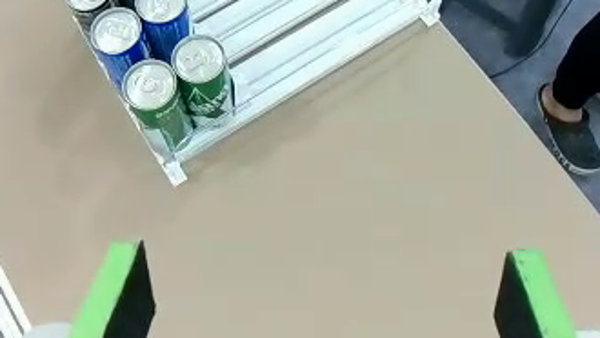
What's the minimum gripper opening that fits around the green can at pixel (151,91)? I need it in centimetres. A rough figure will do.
4cm
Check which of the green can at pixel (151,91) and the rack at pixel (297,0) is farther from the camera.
the rack
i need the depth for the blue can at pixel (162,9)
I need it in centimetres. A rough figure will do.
63cm
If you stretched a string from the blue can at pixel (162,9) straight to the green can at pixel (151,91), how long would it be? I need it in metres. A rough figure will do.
0.09m
